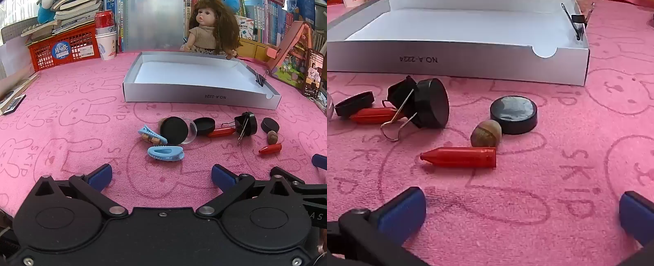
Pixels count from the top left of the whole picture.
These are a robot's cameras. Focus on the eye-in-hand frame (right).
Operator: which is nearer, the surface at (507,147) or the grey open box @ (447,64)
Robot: The surface at (507,147) is in front.
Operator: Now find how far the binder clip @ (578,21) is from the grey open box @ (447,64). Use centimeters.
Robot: It's about 14.6 centimeters.
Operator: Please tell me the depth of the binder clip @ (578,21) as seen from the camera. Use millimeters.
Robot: Close to 299 millimeters.
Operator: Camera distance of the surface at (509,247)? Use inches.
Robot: Somewhere near 5.6 inches.
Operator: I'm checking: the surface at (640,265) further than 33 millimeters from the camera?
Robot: yes
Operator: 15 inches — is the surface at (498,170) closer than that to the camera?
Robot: yes
